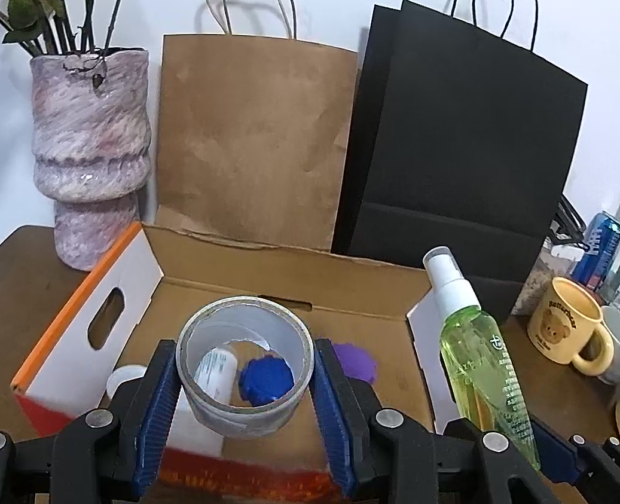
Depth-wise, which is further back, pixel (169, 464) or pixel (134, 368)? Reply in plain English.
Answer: My answer is pixel (134, 368).
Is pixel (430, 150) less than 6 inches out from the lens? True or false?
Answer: false
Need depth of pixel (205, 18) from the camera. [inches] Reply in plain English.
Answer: The camera is 13.1 inches from pixel (205, 18).
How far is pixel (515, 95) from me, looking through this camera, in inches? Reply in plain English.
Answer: Depth: 12.1 inches.
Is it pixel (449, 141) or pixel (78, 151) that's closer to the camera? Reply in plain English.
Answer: Pixel (78, 151) is the nearer one.
